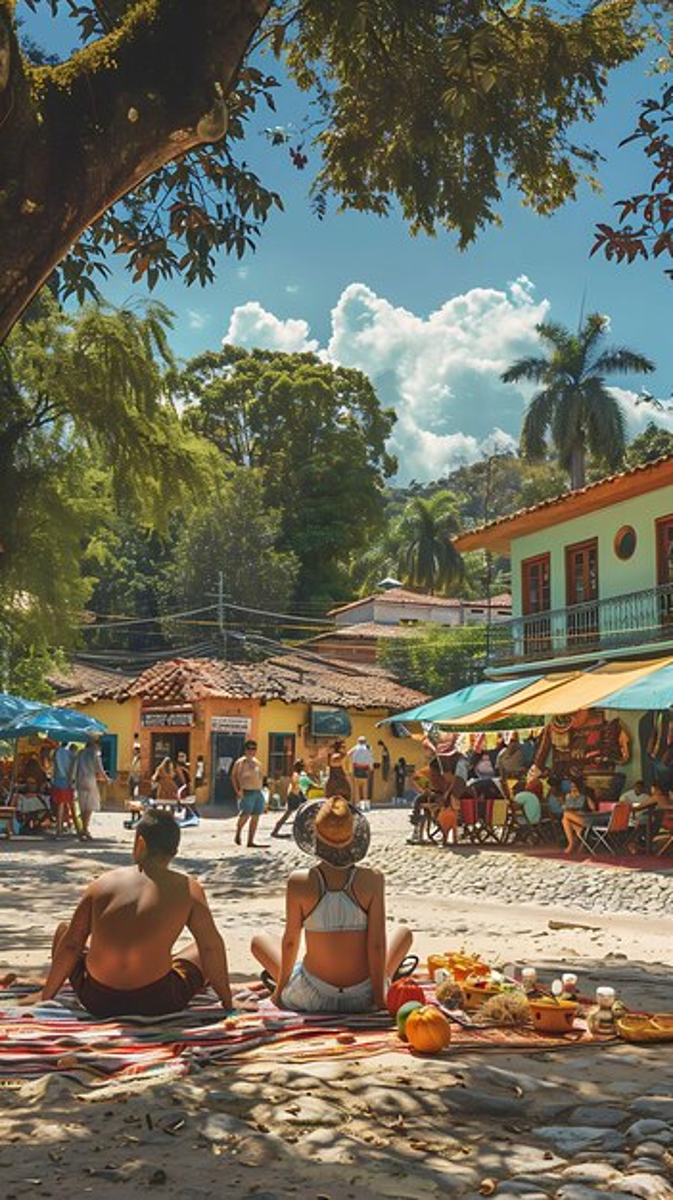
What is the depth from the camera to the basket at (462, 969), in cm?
647.3
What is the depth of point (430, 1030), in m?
5.004
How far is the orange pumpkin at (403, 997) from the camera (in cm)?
554.3
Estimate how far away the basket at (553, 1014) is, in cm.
550.4
